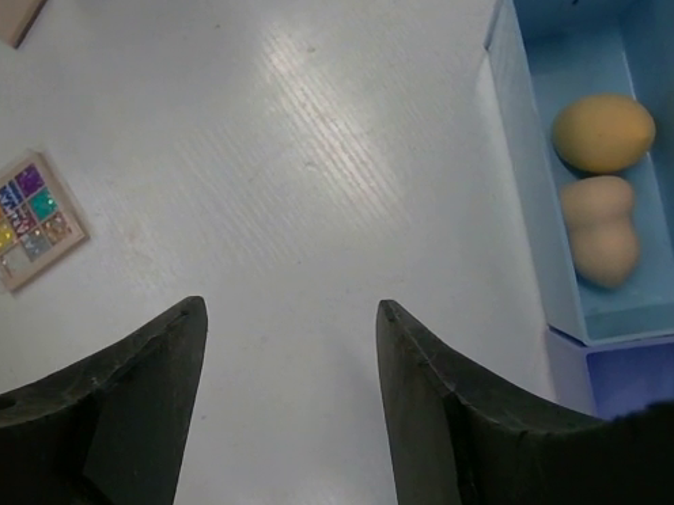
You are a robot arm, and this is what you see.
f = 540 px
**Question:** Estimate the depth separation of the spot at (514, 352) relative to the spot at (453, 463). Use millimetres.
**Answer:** Around 231 millimeters, I think.

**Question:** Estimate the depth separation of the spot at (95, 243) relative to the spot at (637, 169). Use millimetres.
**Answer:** Around 49 millimeters, I think.

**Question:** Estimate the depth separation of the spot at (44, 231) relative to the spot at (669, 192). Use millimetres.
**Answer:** Around 65 millimeters, I think.

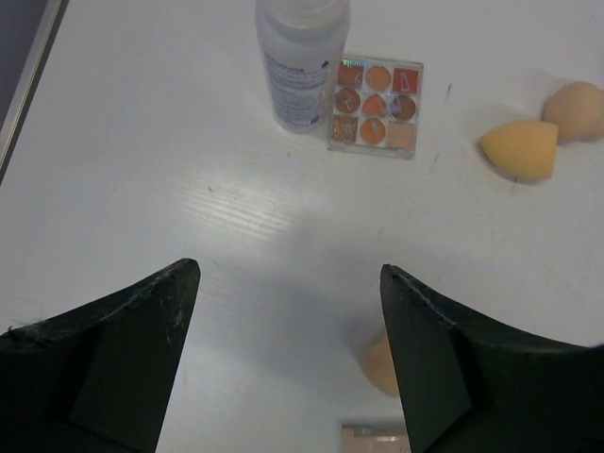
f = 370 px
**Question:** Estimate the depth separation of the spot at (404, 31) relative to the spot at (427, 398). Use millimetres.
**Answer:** Around 193 millimeters, I think.

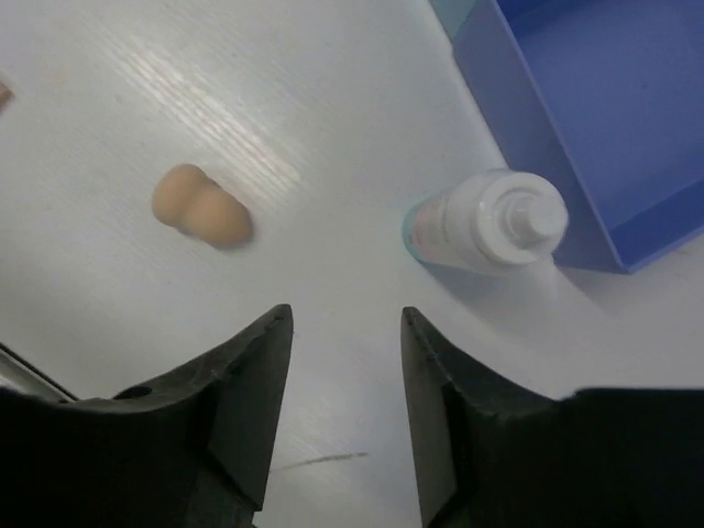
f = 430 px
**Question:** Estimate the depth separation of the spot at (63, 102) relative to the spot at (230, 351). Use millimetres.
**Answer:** Around 173 millimeters, I think.

